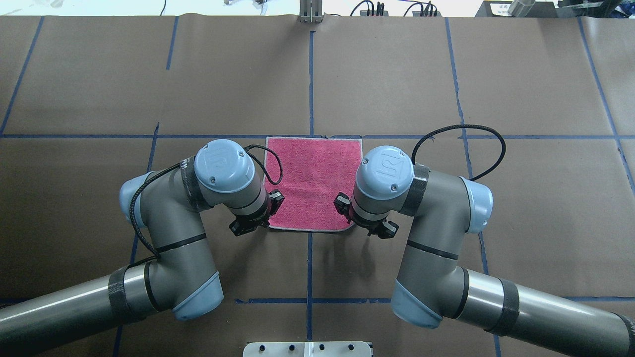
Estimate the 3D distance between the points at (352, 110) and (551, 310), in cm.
62.5
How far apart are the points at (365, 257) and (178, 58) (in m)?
0.744
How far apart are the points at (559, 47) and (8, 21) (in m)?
1.611
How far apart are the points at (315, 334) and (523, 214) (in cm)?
55.8
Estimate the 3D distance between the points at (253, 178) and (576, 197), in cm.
79.4
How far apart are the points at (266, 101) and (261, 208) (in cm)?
40.4
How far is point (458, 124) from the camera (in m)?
0.923
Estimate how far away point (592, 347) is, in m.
0.456
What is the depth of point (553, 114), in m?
0.931
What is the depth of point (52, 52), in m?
0.984
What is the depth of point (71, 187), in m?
0.844
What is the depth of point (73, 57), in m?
0.978
